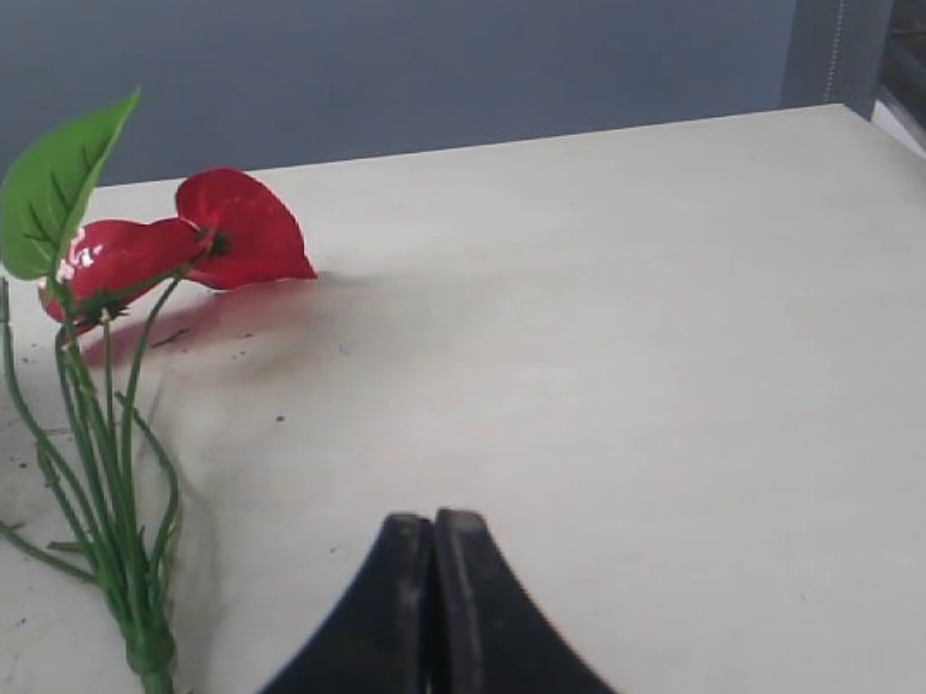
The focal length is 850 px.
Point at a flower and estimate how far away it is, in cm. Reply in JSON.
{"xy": [251, 233], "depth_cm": 48.7}
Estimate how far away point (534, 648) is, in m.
0.081
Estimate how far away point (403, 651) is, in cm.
8.1
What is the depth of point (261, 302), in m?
0.512
